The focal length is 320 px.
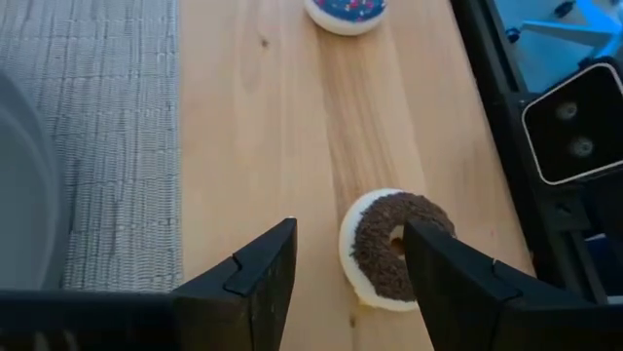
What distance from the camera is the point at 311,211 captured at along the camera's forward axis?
15.2cm

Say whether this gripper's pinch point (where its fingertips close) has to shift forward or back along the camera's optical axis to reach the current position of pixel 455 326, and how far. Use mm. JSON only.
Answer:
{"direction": "back", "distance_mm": 39}

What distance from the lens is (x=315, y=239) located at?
0.484 feet

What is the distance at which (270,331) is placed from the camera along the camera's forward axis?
72 mm

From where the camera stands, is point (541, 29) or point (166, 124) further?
point (541, 29)

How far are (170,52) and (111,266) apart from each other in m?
0.114

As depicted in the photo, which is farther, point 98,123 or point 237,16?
point 237,16

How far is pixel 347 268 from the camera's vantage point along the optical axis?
5.29 inches

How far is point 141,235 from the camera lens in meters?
0.135

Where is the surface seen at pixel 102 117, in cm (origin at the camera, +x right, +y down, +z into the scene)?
(-10.3, -2.9, 15.2)

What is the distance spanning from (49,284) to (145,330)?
11.9 centimetres

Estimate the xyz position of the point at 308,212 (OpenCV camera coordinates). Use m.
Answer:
(-0.003, 0.016, 0.152)

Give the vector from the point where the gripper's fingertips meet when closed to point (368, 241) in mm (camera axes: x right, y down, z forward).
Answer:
(13, 8, 24)

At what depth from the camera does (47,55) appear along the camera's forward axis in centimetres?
15.9

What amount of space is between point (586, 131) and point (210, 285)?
0.540ft

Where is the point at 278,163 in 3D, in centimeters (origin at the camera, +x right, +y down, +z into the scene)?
(-1.8, -0.8, 15.8)

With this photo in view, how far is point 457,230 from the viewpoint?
0.161m

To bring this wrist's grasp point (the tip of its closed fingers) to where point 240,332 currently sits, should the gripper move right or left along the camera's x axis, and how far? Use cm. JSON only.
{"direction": "left", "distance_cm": 2.2}

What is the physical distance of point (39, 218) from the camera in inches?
5.00

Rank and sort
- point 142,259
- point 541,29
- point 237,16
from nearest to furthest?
1. point 142,259
2. point 237,16
3. point 541,29

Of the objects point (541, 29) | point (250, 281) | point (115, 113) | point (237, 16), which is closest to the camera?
point (250, 281)

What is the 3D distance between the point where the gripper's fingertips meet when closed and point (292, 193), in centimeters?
5.0

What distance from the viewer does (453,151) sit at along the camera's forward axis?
0.588ft

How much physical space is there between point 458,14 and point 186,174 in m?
0.213

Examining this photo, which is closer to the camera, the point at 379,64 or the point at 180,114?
the point at 180,114

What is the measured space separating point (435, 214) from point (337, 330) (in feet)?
0.215

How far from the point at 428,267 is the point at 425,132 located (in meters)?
0.115
